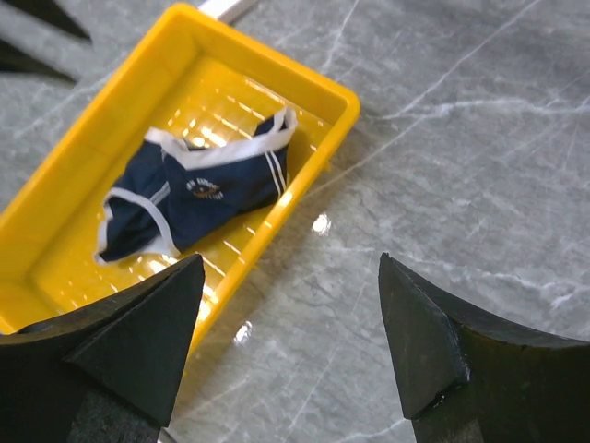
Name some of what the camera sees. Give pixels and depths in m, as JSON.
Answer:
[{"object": "tray", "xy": [313, 97], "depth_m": 0.369}, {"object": "underwear", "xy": [198, 194], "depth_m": 0.355}]

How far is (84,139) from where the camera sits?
0.382 metres

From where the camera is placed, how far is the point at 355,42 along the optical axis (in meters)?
0.419

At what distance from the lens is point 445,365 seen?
0.272ft

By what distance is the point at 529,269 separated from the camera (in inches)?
13.24

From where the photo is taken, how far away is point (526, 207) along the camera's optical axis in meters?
0.349

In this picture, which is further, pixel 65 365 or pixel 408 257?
pixel 408 257

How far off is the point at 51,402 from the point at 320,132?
0.360 meters

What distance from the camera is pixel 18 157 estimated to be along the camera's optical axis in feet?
1.496

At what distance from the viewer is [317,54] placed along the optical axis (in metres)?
0.423

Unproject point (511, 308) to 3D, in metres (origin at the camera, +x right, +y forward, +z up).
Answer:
(0.193, 0.331, -0.082)

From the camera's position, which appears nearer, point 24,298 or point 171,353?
point 171,353

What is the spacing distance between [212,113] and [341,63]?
6.32 inches

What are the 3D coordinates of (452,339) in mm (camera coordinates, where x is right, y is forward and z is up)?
(34, 82, -27)

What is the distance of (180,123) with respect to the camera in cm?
42.8

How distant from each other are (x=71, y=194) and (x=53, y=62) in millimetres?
215

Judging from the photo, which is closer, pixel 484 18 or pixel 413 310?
pixel 413 310
